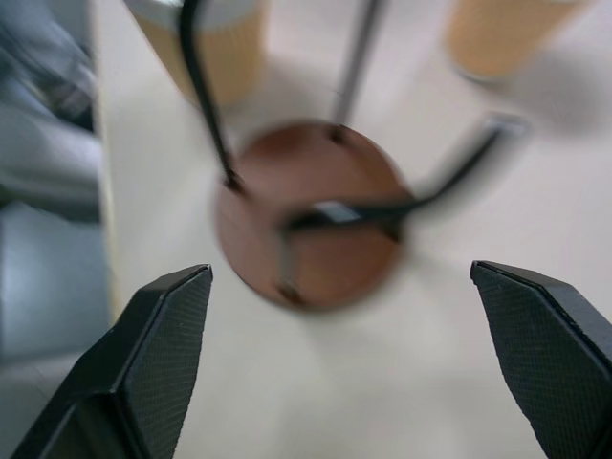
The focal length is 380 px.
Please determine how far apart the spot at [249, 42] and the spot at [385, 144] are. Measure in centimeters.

9

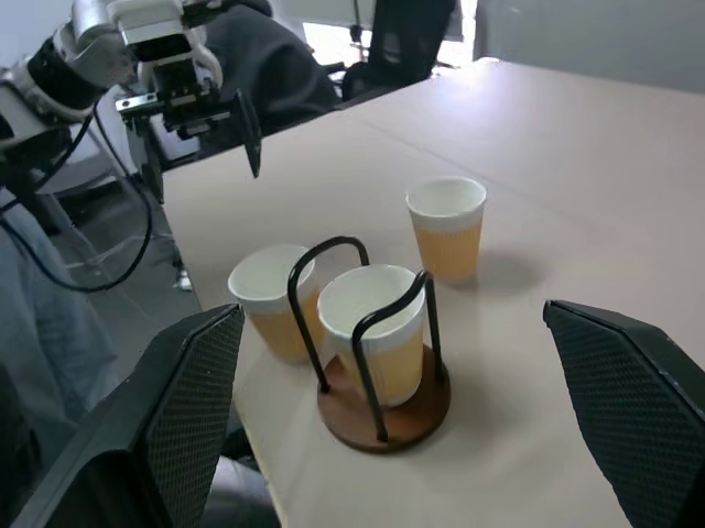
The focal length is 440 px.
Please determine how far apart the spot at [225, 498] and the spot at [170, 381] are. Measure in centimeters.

61

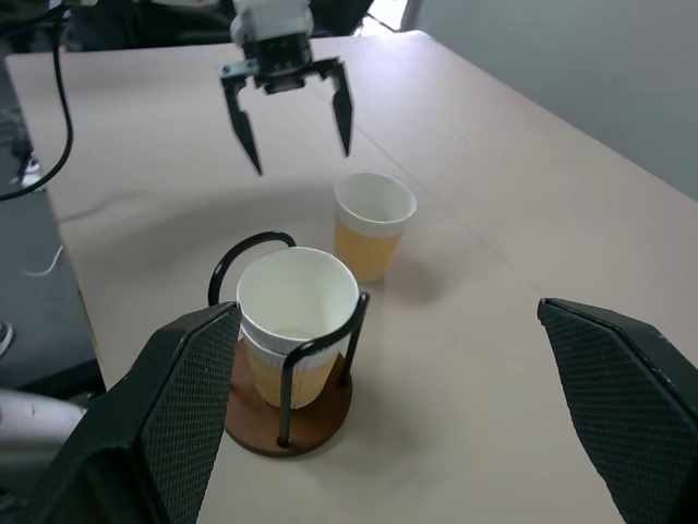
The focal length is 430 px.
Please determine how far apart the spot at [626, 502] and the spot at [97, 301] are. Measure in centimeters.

38

